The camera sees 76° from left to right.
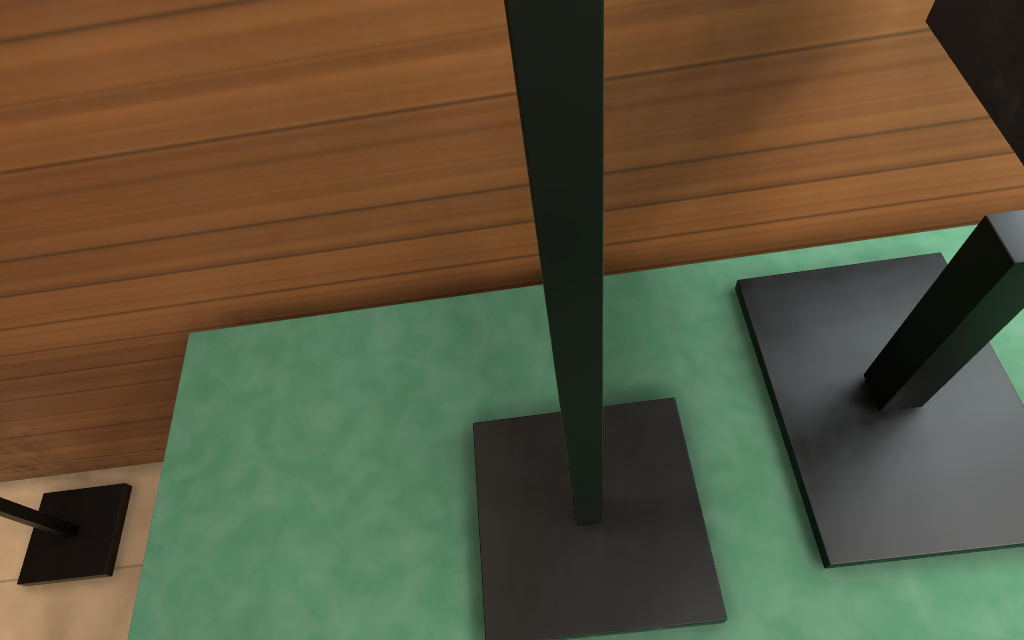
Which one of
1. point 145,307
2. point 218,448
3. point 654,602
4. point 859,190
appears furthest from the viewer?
point 145,307

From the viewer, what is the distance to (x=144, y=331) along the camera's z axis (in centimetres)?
128.6

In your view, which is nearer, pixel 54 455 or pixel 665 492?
pixel 665 492

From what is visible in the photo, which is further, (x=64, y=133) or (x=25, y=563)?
(x=25, y=563)

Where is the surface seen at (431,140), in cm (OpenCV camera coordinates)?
(-11.5, -25.6, 93.4)

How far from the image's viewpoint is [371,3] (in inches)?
29.62

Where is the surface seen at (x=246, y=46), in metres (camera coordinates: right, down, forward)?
(-0.318, -0.328, 0.785)

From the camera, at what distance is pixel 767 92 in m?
0.912

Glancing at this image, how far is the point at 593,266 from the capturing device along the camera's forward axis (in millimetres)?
374

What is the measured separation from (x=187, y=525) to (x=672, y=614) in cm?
70.3

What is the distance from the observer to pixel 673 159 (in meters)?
1.007

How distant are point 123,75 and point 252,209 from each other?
26.3 centimetres

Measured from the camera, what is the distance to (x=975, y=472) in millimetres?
858

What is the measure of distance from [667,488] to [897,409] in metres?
0.341

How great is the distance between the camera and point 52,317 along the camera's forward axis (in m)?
1.220

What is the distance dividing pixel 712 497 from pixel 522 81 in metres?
0.778

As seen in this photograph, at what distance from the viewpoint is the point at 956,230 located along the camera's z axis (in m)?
1.080

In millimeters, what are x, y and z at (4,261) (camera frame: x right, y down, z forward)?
(-834, -96, 1076)

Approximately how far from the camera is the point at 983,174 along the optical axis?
1100 millimetres

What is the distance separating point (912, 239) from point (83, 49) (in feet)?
4.002

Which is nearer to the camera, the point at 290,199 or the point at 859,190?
the point at 290,199

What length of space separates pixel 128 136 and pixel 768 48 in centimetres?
85.7

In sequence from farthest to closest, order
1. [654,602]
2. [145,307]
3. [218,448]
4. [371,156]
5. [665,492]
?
[145,307] > [218,448] > [371,156] > [665,492] > [654,602]
